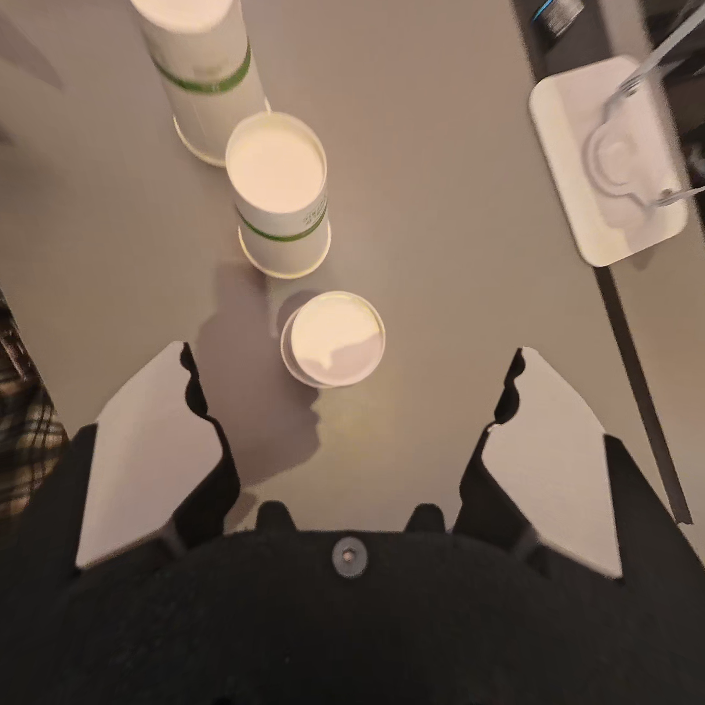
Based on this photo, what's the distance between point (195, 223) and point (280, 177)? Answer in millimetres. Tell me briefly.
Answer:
They're about 139 mm apart.
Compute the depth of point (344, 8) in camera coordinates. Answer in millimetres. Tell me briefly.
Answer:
About 304 mm.
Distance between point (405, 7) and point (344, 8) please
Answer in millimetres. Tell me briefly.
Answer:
I'd say 67 mm.
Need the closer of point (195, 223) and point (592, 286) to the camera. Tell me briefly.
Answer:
The closer one is point (195, 223).
